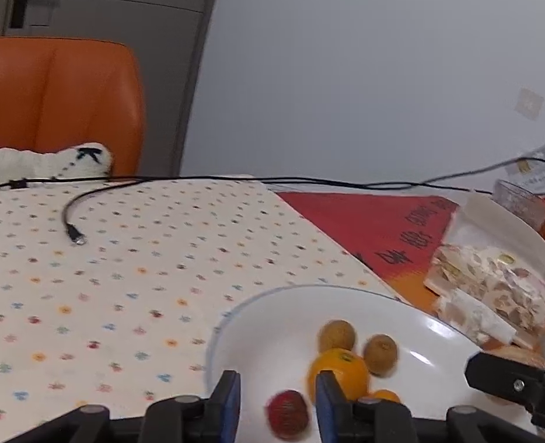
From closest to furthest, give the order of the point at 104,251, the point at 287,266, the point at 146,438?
1. the point at 146,438
2. the point at 104,251
3. the point at 287,266

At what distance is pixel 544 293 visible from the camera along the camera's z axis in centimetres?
36.5

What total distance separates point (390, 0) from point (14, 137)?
36.69 inches

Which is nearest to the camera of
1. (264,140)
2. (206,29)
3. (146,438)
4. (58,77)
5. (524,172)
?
(146,438)

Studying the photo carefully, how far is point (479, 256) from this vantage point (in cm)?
40.9

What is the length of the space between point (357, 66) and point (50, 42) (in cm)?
75.4

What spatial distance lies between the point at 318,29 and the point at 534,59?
657 mm

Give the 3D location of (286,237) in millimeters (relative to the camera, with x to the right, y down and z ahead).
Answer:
(15, 17, 480)

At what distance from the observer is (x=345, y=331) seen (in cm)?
28.4

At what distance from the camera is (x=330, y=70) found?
1.169m

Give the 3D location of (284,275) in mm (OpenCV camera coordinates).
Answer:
(11, 50, 399)

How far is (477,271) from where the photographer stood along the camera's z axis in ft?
1.330

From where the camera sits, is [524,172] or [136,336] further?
[524,172]

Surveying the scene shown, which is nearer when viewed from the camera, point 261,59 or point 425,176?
point 425,176

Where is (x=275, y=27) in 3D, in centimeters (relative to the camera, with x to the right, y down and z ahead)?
(0.6, -65.1, 135.4)

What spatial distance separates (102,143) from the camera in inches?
30.58

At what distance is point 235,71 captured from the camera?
5.070 ft

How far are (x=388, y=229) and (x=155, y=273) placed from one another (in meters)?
0.352

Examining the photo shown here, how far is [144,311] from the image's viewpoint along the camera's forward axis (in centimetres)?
30.2

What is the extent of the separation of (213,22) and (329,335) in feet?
5.499

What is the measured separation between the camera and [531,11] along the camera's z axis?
27.52 inches

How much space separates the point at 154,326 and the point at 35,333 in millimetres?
85

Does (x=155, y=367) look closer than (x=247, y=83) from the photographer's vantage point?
Yes
